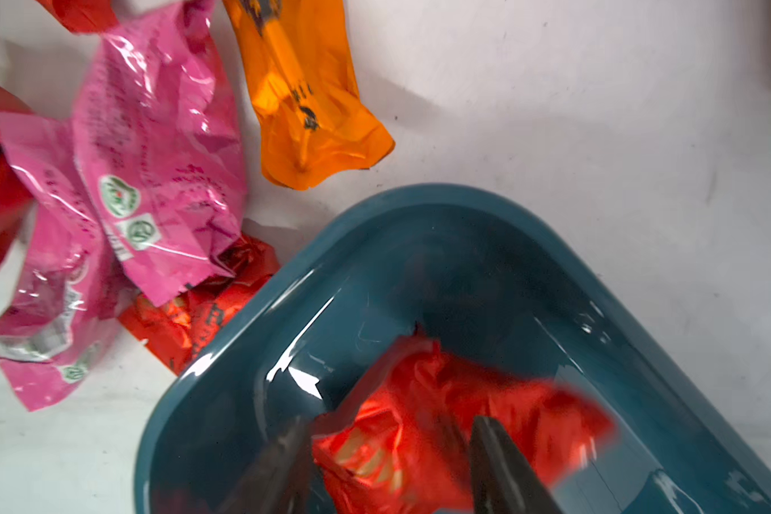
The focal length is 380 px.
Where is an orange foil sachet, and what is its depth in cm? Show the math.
Position in the image: (180, 327)
Edges: (147, 347), (252, 237)
Apparent size = √((252 − 147)² + (347 − 237)²) = 152 px
Actual size ≈ 6.4 cm
Depth = focal length × actual size / apparent size = 380 × 6.4 / 152 = 16.0 cm
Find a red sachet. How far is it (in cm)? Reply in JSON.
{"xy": [391, 442], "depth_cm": 10.5}
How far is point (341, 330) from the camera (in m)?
0.174
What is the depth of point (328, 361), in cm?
17.5
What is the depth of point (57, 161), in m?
0.144
